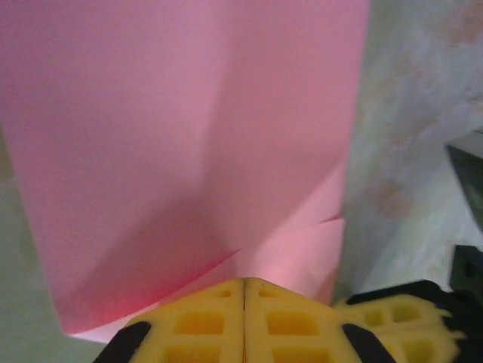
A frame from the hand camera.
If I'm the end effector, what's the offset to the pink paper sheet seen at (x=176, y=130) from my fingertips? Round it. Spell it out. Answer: two centimetres to the left, five centimetres up and zero centimetres forward
